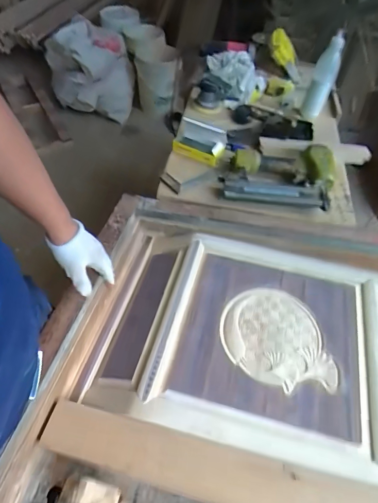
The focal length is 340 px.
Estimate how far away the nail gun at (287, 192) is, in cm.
84.0
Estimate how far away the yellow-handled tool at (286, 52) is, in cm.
116.4
